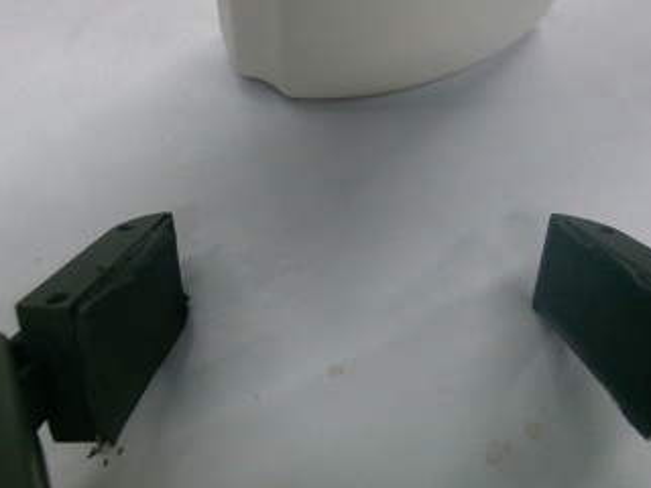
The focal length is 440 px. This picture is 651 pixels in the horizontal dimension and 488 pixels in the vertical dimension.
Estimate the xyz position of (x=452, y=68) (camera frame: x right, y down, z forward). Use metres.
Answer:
(0.037, -0.052, 0.128)

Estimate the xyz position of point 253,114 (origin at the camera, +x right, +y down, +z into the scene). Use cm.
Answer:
(-2.0, -3.6, 12.4)

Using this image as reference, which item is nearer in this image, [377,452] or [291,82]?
[377,452]

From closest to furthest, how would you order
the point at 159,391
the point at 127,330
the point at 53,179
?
1. the point at 127,330
2. the point at 159,391
3. the point at 53,179

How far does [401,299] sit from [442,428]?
2.9 cm

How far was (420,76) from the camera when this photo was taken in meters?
0.125

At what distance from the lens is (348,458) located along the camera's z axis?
0.293 ft

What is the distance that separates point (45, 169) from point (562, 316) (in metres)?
0.128

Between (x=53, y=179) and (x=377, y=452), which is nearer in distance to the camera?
(x=377, y=452)

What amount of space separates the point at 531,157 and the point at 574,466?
2.98 inches

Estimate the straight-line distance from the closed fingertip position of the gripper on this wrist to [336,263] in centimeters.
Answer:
1.1

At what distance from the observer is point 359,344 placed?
0.099 m

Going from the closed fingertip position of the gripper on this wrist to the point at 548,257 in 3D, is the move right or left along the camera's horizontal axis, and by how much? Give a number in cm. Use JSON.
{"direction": "right", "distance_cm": 3.3}

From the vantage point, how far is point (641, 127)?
0.124m

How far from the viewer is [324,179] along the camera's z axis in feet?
0.380

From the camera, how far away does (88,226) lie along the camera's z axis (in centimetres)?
11.0

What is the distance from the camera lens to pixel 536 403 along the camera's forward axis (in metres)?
0.094

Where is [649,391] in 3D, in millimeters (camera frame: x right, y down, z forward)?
(47, 21, 63)

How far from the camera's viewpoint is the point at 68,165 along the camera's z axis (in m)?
0.117

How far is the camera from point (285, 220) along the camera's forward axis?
0.364 feet

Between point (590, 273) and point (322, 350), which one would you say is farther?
point (322, 350)

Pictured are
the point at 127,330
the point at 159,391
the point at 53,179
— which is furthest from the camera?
the point at 53,179

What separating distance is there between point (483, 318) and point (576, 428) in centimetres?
2.9

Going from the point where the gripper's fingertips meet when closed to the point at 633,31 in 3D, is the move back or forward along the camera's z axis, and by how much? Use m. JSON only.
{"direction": "forward", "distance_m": 0.026}

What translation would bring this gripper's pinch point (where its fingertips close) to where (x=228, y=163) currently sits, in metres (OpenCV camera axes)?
(-0.037, -0.029, 0.004)

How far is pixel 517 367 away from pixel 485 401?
0.036 ft
